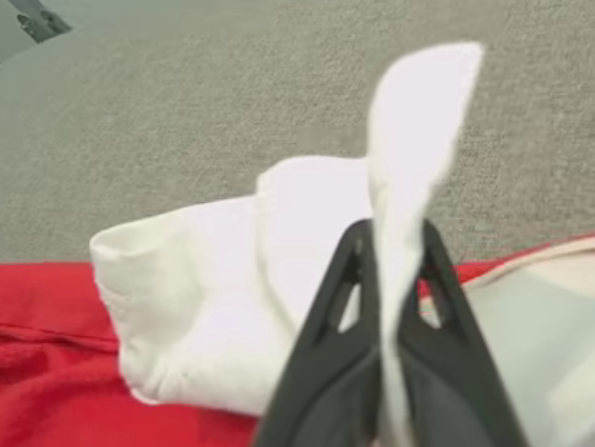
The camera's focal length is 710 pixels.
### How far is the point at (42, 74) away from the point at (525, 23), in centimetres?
They're about 37.7 centimetres apart.

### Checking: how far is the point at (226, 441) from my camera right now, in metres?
Around 0.209 metres.

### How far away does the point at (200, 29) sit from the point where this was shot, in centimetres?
The camera is 42.0 centimetres from the point at (200, 29).

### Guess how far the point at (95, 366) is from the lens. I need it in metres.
0.250 metres from the camera.

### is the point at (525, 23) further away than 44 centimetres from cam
no

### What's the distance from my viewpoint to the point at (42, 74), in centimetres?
I'd say 51.9 centimetres.

